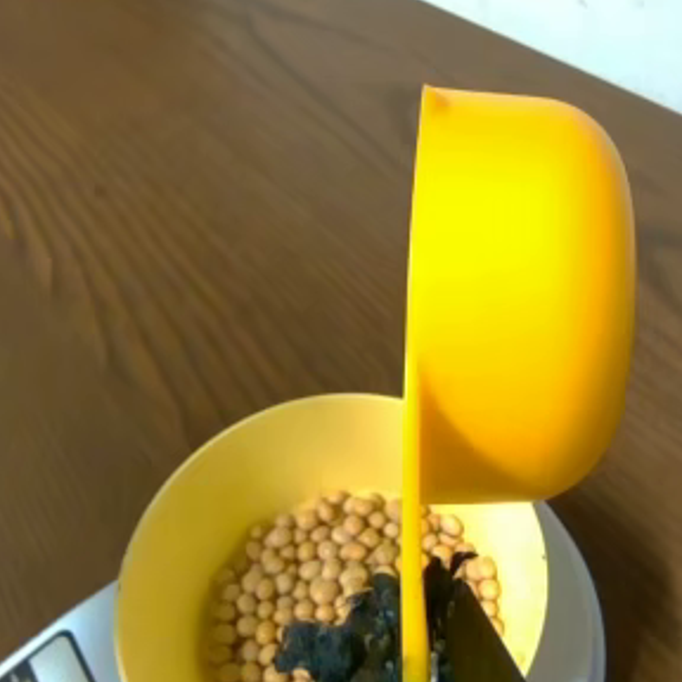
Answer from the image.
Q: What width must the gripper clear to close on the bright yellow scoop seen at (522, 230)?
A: around 31 mm
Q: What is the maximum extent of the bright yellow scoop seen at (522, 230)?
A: around 58 mm
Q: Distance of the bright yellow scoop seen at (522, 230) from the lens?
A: around 99 mm
